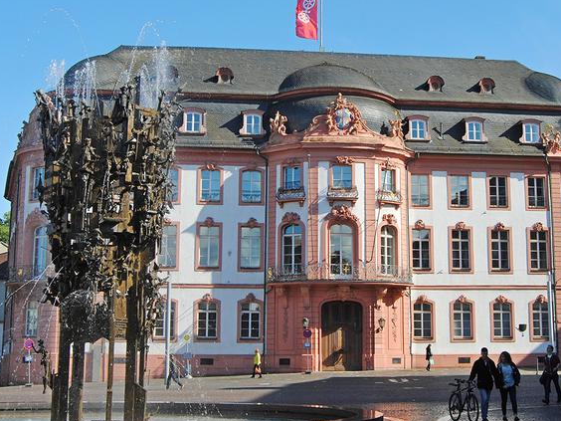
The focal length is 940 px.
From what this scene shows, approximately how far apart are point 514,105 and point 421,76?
261 inches

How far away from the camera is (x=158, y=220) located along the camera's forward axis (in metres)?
18.5

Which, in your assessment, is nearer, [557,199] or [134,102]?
[134,102]

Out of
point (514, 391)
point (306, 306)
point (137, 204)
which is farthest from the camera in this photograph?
point (306, 306)

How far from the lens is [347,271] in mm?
49652

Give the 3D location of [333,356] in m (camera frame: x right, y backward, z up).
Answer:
(2.83, -50.12, -7.77)

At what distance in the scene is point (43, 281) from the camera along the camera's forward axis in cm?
5169

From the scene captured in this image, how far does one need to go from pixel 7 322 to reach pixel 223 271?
41.8 feet

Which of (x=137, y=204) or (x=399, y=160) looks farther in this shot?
(x=399, y=160)

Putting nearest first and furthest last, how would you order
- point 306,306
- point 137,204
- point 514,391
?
1. point 137,204
2. point 514,391
3. point 306,306

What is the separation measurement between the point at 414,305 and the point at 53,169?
36.8m

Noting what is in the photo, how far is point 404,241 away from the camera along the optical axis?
170 ft

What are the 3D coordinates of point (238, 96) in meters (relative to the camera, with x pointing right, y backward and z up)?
(-2.44, -54.22, 6.59)

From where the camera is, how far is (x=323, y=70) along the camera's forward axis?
171 feet

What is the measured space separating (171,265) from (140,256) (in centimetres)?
3336

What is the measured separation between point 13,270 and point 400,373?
22110 mm

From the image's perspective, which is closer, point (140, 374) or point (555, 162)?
point (140, 374)

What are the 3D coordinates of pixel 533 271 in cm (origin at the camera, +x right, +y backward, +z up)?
(1428, -5293, -342)

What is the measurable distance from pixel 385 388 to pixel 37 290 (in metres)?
23.0

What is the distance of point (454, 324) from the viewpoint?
5232 centimetres

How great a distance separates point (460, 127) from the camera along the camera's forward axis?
5492cm

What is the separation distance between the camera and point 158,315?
61.7 feet

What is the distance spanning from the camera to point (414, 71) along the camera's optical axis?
5943 cm
